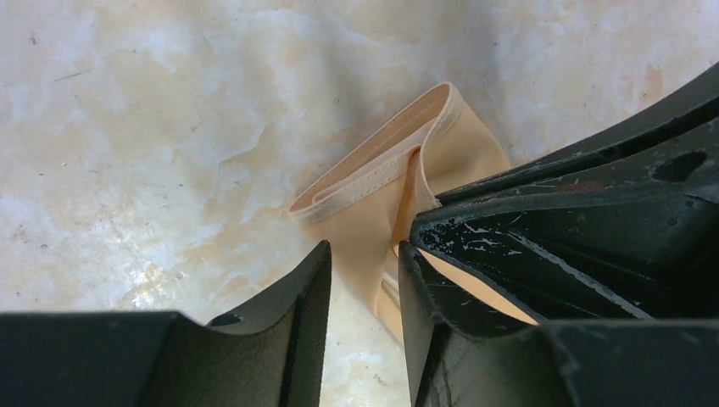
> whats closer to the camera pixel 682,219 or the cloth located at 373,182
Pixel 682,219
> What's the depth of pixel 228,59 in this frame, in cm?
15.2 cm
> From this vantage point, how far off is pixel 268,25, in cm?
15.2 cm
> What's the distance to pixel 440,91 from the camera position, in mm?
156 mm
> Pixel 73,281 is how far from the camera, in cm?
15.5 cm
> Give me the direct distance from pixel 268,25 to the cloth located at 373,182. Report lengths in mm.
80 mm
